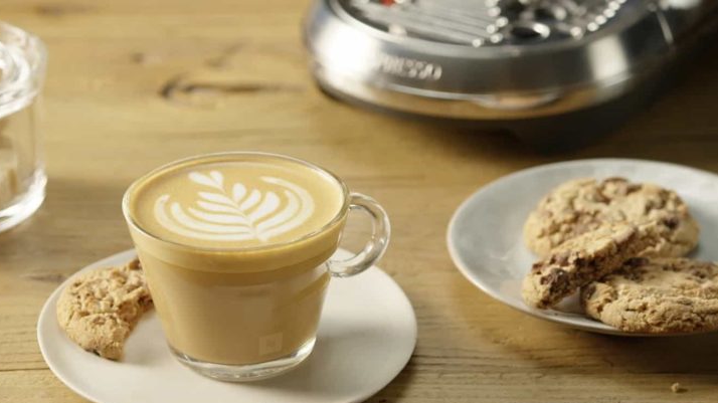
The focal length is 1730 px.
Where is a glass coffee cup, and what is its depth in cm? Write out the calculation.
Pixel: (244, 255)
Endpoints: (156, 307), (360, 194)
Span in pixels = √((360 − 156)² + (307 − 194)²) = 233 px
Actual span ≈ 9.1 cm
Distance = focal length × actual span ÷ span in pixels = 1730 × 9.1 ÷ 233 = 67.6 cm
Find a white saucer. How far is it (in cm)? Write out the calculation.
Pixel: (273, 402)
Endpoints: (65, 383), (414, 346)
Span in pixels = √((414 − 65)² + (383 − 346)²) = 351 px
Actual span ≈ 13.8 cm
Distance = focal length × actual span ÷ span in pixels = 1730 × 13.8 ÷ 351 = 68.0 cm
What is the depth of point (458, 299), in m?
0.757
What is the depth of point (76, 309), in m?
0.703
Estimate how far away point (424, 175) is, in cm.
86.8
